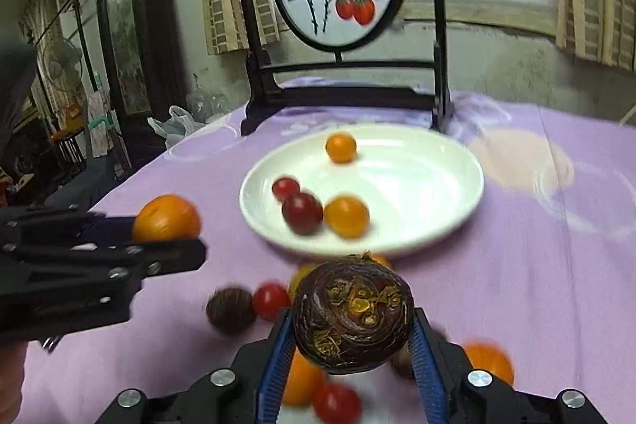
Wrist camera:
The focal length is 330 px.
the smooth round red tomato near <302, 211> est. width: 0.034 m.
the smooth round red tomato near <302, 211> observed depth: 0.283 m.
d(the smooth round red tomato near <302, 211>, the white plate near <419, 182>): 0.145 m.
